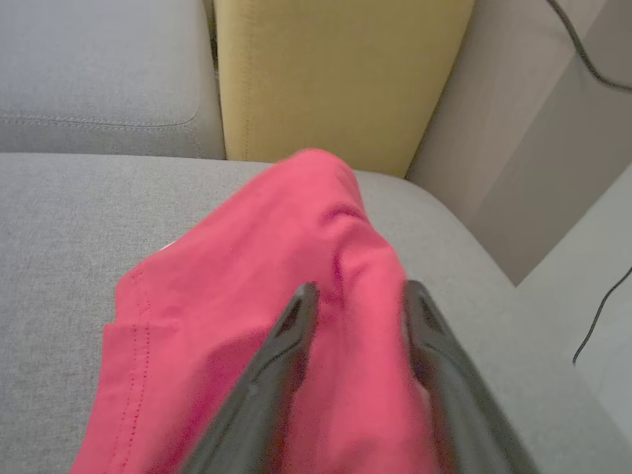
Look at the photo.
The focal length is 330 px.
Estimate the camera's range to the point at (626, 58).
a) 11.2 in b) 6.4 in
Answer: a) 11.2 in
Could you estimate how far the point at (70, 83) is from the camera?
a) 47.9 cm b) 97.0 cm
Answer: a) 47.9 cm
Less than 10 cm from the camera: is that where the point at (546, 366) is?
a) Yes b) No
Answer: b) No
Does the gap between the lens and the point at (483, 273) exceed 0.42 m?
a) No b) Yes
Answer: a) No
